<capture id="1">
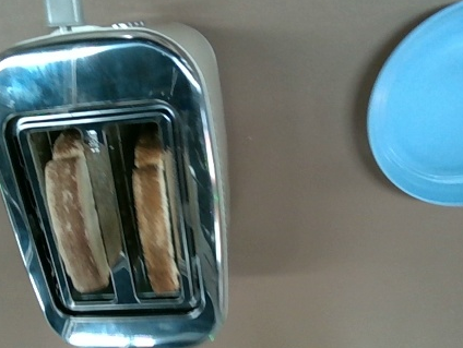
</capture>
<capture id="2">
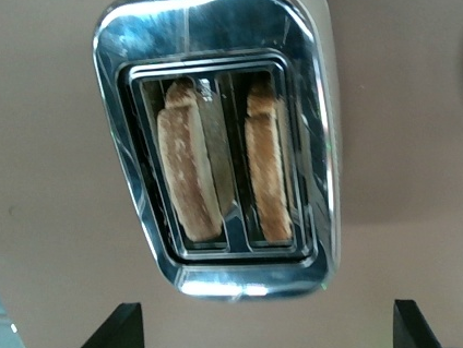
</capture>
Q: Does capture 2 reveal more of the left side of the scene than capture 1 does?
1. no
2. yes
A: 2
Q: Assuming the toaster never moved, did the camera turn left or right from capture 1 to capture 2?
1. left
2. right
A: 1
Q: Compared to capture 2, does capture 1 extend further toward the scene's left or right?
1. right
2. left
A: 1
